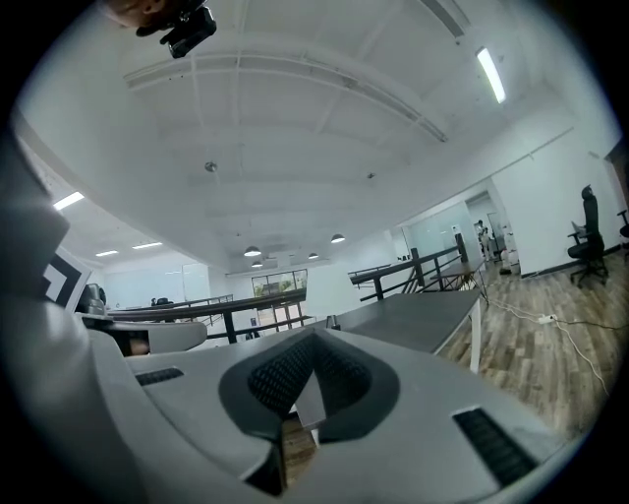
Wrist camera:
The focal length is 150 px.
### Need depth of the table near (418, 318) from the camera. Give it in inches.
27.1 in, roughly.

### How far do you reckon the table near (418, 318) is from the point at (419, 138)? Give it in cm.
Approximately 405.2 cm.

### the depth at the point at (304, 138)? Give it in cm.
Around 243.9 cm.

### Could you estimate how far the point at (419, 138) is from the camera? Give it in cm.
That's 254.7 cm.

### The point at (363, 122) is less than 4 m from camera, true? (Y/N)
Y

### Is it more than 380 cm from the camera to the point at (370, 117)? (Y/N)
N

